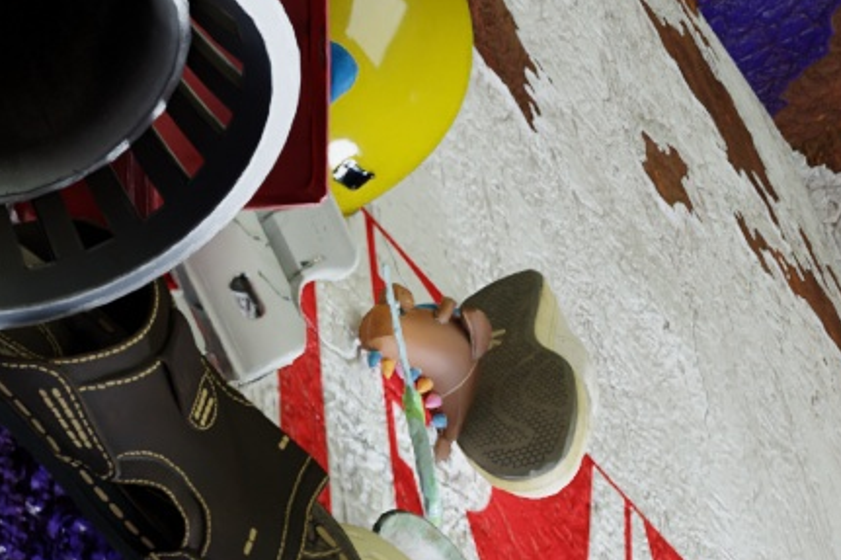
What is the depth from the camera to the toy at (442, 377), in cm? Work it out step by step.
Edge pixels: (441, 296), (441, 459)
Actual size across the line of sight ≈ 10.0 cm
Apparent size = 459 − 296 = 163 px
Focal length ≈ 1790 px
Depth = focal length × actual size ÷ apparent size = 1790 × 10.0 ÷ 163 = 109.8 cm
